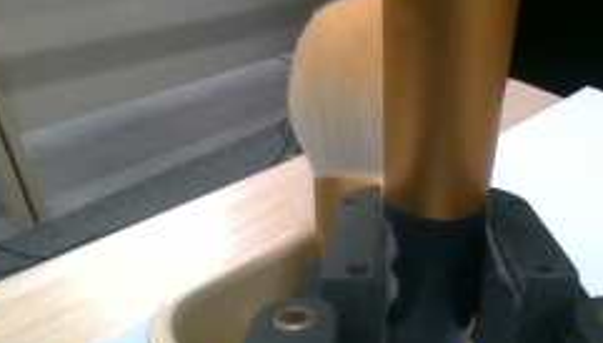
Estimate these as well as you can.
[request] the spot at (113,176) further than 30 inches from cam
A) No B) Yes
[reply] B) Yes
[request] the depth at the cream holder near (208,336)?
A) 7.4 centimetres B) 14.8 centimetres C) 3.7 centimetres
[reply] B) 14.8 centimetres
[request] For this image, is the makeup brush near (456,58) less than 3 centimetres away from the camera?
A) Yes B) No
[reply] B) No
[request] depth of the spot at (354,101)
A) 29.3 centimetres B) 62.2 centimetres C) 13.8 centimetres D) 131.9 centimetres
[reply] C) 13.8 centimetres
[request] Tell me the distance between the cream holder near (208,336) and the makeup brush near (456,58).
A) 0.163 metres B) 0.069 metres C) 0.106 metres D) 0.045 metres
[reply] C) 0.106 metres
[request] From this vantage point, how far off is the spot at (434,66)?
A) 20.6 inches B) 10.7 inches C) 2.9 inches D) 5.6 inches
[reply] C) 2.9 inches
